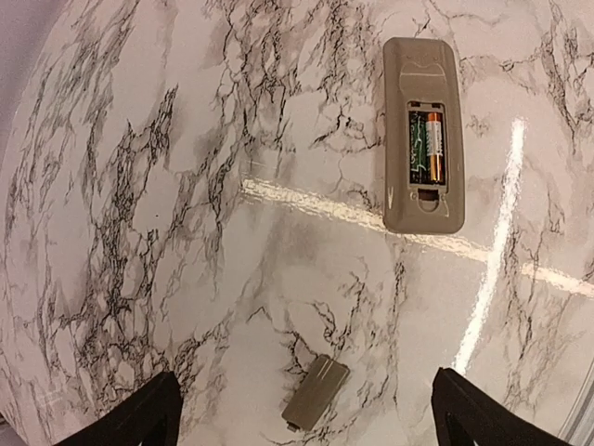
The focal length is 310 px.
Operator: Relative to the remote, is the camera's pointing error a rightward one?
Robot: no
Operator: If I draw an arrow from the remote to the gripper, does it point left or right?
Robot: left
